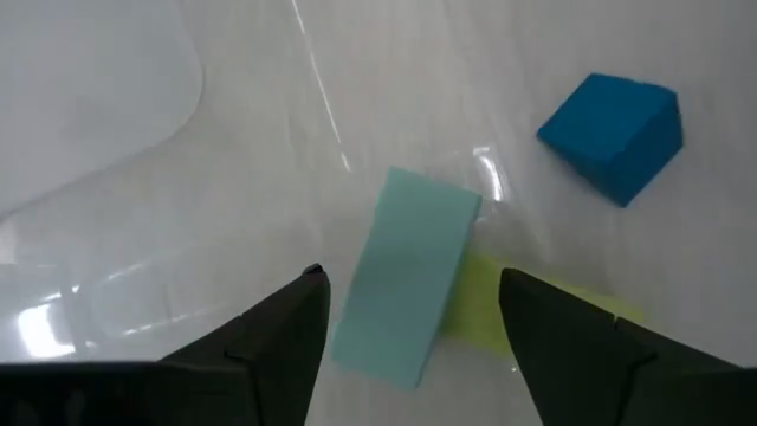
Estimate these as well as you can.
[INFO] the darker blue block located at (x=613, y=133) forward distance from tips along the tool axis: 2.3 centimetres.
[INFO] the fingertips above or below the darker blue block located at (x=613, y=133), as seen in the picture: Below.
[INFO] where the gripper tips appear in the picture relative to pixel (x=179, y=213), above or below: Below.
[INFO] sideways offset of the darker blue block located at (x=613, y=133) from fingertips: Right 6.1 centimetres.
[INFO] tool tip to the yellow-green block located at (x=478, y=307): 2.9 centimetres.
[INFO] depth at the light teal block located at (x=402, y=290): 10.6 centimetres.
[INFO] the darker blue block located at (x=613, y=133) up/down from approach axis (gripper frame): Up 3.9 centimetres.
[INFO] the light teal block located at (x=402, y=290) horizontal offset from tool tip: Left 0.4 centimetres.
